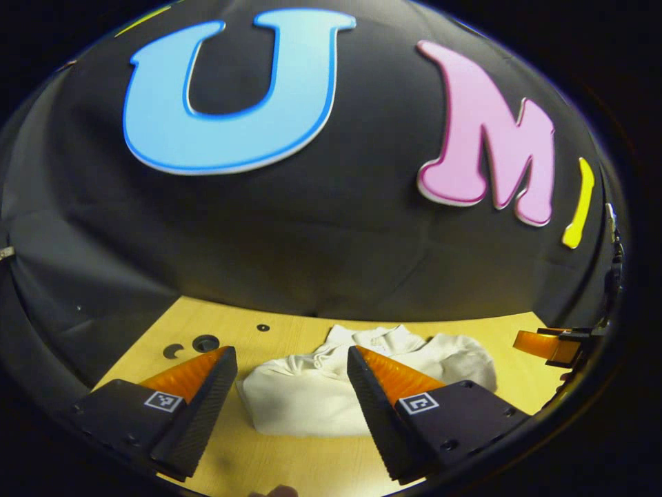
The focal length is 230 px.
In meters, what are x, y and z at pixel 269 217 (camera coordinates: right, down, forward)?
(-0.072, -0.043, 0.252)

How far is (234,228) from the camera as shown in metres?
0.260

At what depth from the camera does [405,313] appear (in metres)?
0.386

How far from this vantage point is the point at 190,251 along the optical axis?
28.1 centimetres

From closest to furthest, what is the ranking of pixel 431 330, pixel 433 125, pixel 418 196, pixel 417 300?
pixel 433 125, pixel 418 196, pixel 417 300, pixel 431 330

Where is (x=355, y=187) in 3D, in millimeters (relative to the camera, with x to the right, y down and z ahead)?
(29, -76, 235)

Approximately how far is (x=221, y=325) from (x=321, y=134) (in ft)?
1.282

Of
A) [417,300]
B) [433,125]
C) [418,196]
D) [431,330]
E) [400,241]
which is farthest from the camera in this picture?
[431,330]

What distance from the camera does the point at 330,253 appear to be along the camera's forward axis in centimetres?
29.1

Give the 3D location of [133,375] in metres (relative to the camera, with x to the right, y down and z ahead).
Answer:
(-0.302, 0.233, 0.184)

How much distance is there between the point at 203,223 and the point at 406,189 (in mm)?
257

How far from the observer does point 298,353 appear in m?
0.337

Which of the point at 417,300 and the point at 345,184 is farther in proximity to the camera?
the point at 417,300

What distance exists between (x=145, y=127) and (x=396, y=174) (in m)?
0.294

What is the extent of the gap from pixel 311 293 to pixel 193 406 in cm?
29.3

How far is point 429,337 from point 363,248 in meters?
0.299

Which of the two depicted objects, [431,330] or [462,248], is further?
[431,330]

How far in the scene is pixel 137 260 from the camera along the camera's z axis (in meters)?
0.291

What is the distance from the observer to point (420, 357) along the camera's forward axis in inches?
13.82

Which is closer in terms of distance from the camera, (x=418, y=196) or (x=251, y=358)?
(x=418, y=196)

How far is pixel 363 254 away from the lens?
29.3cm

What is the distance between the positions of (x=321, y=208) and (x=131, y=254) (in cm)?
35.4

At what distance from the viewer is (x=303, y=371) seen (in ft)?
0.919
